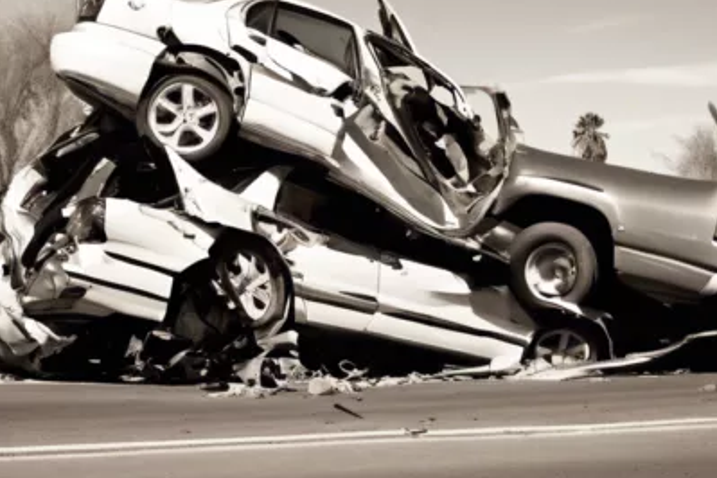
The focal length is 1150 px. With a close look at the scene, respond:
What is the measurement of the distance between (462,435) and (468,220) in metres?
3.97

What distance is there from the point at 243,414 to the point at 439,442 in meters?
1.80

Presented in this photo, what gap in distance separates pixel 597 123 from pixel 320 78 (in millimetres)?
37904

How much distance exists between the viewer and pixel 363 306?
10365 mm

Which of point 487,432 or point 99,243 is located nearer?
point 487,432

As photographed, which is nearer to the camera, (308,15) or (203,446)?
(203,446)

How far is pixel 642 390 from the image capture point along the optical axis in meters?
9.55

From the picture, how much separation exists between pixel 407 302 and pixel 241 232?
1.62 metres

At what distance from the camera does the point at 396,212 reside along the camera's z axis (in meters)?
10.7

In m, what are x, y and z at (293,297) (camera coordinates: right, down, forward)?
(-0.58, 0.52, 10.28)

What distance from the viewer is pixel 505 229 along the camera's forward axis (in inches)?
423

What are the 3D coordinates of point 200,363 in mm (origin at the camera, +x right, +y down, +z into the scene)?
(-1415, 1117, 10322)

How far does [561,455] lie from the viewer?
659 centimetres

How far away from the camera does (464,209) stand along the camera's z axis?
11.0m

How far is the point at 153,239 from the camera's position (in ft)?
32.5

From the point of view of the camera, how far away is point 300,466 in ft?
20.2

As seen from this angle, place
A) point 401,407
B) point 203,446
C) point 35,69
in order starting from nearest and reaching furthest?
point 203,446 < point 401,407 < point 35,69

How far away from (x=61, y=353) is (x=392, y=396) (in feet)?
10.7

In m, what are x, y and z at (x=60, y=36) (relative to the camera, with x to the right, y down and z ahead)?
(-2.91, -1.97, 11.09)

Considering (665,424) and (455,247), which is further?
(455,247)

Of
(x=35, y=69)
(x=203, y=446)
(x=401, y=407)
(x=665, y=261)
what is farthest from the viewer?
(x=35, y=69)

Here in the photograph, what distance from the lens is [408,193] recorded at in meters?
10.8

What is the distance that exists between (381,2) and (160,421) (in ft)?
18.0
